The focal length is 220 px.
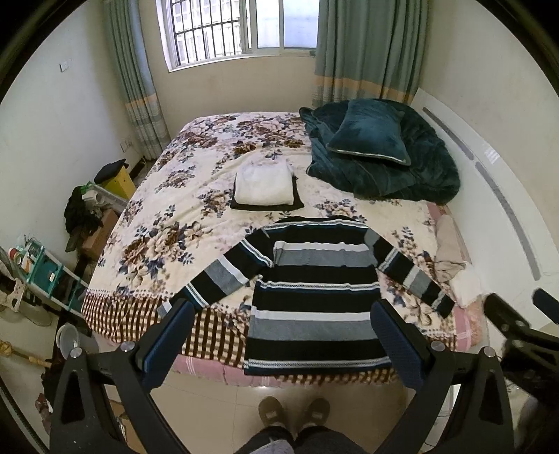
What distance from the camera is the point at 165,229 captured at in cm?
85.7

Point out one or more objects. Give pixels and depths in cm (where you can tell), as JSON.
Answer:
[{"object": "teal rack", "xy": [45, 269]}, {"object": "white headboard", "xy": [503, 210]}, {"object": "folded white garment", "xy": [264, 185], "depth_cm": 89.0}, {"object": "pillow", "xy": [370, 134], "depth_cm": 85.8}]

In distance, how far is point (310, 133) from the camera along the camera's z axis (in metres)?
1.212

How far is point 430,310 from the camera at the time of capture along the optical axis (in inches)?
24.67

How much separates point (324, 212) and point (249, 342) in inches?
23.95

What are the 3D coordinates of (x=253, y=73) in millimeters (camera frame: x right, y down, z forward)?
(-220, -1388, 1403)

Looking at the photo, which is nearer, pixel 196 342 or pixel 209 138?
pixel 196 342

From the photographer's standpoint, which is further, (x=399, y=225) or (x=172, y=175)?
(x=172, y=175)

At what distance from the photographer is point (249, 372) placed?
0.543 metres

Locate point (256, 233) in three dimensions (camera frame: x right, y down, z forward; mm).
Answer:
(-91, -20, 841)

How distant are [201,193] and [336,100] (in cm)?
133.7

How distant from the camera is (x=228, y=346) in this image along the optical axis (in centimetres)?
58.5

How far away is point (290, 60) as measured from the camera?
50.57 inches

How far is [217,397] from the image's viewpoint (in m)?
0.843

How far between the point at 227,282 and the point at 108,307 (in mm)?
541

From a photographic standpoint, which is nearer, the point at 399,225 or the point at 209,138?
the point at 399,225

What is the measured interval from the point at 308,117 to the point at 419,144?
2.483ft

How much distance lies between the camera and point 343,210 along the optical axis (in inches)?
36.22
